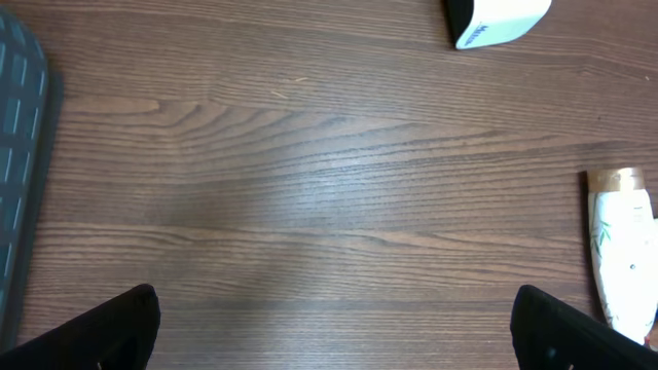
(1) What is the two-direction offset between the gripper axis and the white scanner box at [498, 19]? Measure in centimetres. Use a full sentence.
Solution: The sideways and vertical offset from the gripper's axis to the white scanner box at [498, 19] is 16.7 centimetres to the right and 7.7 centimetres up.
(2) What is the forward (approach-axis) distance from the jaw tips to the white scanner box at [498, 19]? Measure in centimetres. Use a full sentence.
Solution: The forward offset of the white scanner box at [498, 19] from the gripper's fingertips along the gripper's axis is 30.1 centimetres.
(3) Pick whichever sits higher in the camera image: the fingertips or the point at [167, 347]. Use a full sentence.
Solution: In the camera image, the fingertips appear higher than the point at [167, 347].
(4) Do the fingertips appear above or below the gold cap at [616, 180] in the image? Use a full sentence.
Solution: The fingertips appear below the gold cap at [616, 180] in the image.
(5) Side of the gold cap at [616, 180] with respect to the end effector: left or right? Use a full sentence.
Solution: Measured against the claw, the gold cap at [616, 180] lies right.
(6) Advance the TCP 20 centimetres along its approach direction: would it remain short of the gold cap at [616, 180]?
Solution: yes
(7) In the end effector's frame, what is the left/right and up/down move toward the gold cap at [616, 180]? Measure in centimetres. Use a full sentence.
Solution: Aligning the claw with the gold cap at [616, 180] in the gripper's own frame takes 30.8 centimetres to the right and 7.9 centimetres down.
